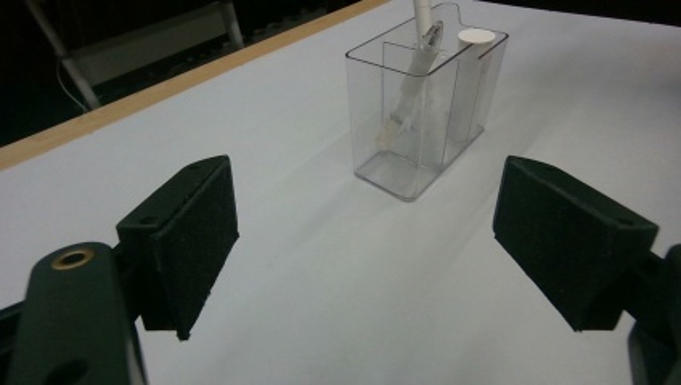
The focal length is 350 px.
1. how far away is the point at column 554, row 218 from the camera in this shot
About 0.078 m.
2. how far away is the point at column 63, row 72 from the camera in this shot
About 1.448 m.
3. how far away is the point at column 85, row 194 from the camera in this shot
About 0.306 m.
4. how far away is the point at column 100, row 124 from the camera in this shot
About 0.432 m.
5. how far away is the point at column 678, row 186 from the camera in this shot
About 0.256 m.
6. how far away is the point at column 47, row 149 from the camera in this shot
About 0.399 m.
